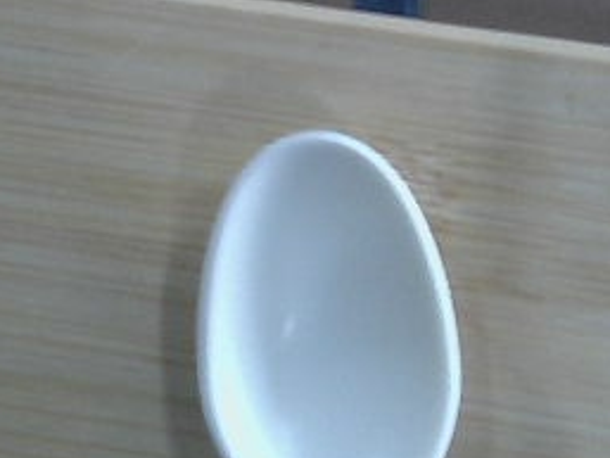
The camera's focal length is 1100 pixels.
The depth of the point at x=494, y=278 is 15 cm.
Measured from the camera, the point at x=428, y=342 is 14 cm away.
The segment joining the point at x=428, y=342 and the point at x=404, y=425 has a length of 1 cm.
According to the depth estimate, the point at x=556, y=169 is 15 cm from the camera.
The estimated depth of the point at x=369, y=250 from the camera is 14 cm.
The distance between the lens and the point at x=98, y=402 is 15 cm.
